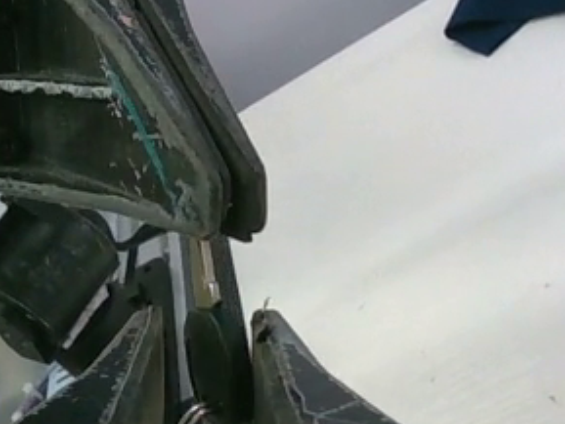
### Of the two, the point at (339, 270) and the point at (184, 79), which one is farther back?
The point at (339, 270)

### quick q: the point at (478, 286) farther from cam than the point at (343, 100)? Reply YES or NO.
NO

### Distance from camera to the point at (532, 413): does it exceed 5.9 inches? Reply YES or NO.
YES

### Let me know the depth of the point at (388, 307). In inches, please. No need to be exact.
18 inches

